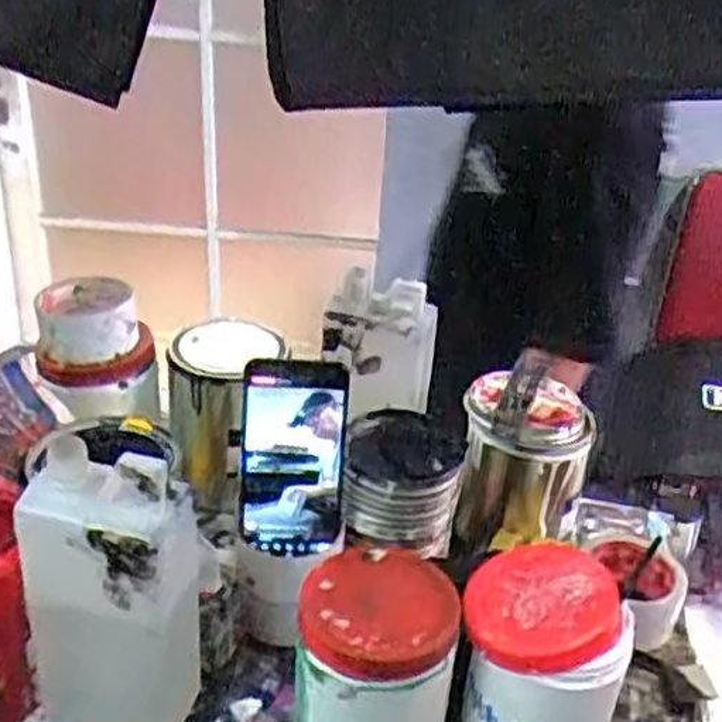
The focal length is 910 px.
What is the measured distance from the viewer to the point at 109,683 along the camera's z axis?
61.4cm

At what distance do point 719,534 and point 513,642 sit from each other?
1.621 meters

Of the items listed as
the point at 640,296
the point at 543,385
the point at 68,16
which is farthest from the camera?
the point at 640,296

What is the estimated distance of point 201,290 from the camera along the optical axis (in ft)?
7.819

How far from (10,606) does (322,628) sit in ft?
0.665

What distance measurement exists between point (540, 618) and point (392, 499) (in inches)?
6.64

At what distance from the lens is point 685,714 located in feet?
2.269

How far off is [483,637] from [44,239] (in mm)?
1970

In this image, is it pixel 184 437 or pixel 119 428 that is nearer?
pixel 119 428

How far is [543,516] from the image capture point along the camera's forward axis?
783 mm

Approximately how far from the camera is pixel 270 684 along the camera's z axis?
0.686 meters

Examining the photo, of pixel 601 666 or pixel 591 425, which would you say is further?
pixel 591 425

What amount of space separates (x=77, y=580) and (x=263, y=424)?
0.179 meters

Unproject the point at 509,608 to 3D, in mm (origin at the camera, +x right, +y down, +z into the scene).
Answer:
(97, 162, 588)

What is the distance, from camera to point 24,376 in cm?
72.8

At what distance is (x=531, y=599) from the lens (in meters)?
0.587

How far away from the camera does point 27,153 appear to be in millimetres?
2137

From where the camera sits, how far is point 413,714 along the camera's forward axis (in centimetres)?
62.1

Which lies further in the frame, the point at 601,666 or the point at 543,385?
the point at 543,385

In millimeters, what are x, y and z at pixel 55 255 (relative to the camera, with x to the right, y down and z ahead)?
(-769, -267, 2333)

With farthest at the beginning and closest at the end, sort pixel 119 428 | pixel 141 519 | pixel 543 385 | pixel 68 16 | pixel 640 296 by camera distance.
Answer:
pixel 640 296, pixel 543 385, pixel 119 428, pixel 141 519, pixel 68 16

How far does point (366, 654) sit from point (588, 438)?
0.334m

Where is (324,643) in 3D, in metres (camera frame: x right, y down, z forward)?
(-0.022, 0.168, 0.536)
